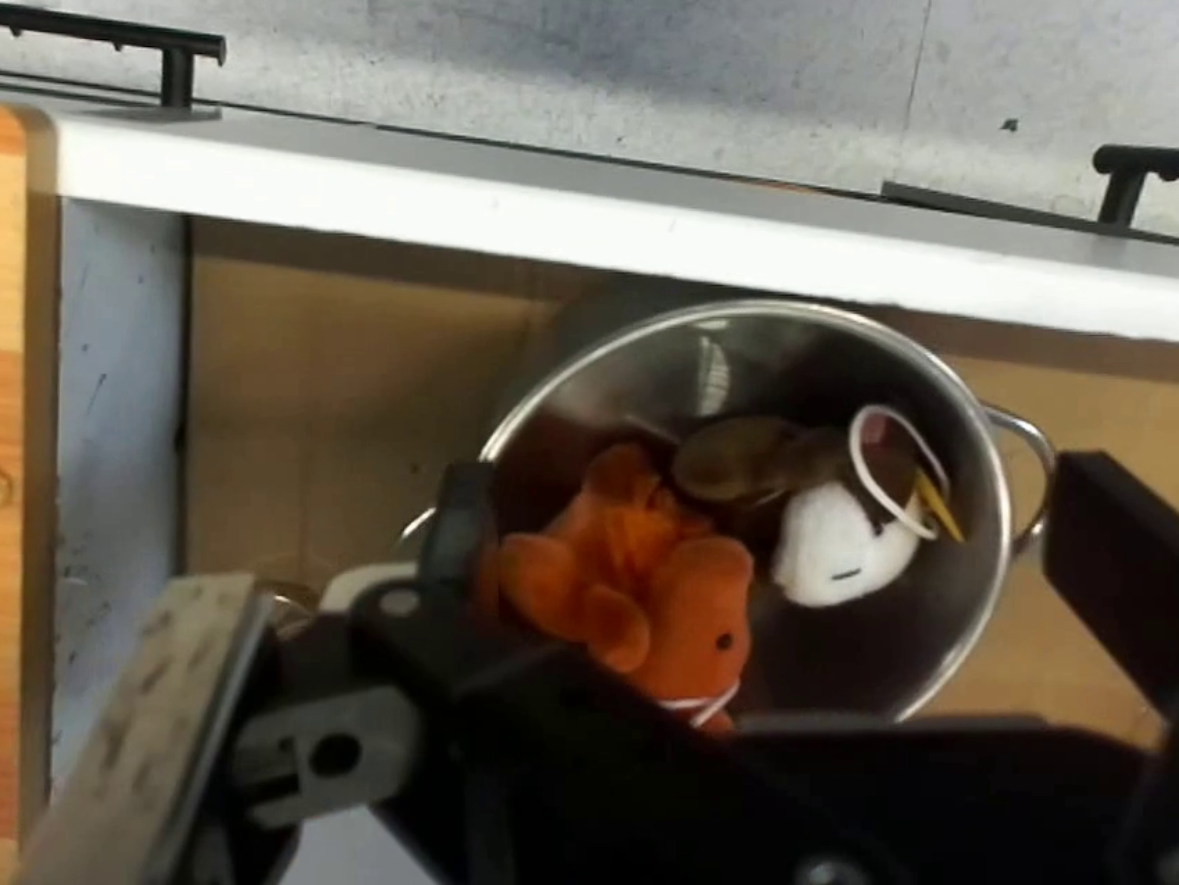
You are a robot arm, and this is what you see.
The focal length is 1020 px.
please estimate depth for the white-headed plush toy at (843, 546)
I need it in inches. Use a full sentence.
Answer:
Seen from the camera, the white-headed plush toy at (843, 546) lies at a depth of 9.3 inches.
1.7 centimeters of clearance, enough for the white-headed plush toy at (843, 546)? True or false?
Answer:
False.
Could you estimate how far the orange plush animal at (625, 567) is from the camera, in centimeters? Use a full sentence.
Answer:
The orange plush animal at (625, 567) is at a depth of 23.8 centimeters.
